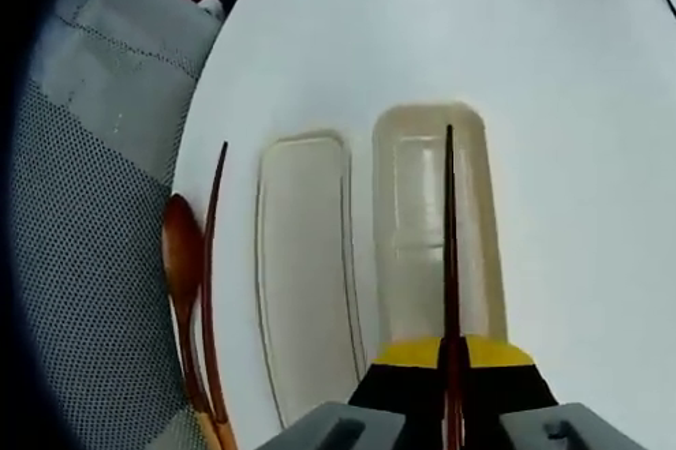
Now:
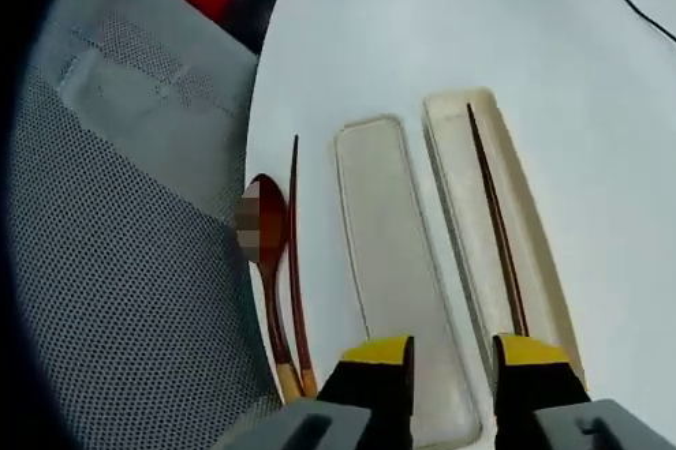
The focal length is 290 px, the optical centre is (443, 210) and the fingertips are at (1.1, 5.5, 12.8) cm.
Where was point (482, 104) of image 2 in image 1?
[463, 129]
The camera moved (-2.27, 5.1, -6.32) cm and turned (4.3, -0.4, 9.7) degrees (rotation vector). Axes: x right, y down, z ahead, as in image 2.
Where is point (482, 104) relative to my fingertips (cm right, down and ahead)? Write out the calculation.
In image 1: (463, 129)
Lens distortion: too large to triangulate
Estimated depth: about 20.8 cm
Right of the camera: about 3.0 cm
Down from the camera: about -8.1 cm
From the fingertips = (right, down, depth) - fingertips = (3.0, -8.1, 20.8) - (1.1, 5.5, 12.8) = (1.9, -13.6, 8.0) cm
Between the fingers? no
